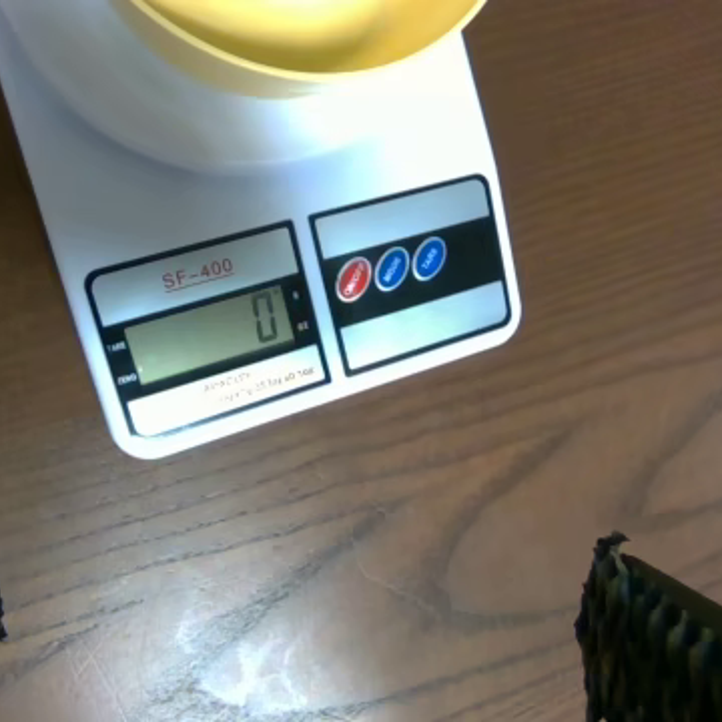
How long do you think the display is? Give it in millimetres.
51
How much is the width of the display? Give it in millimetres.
18
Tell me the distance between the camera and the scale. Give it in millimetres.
209
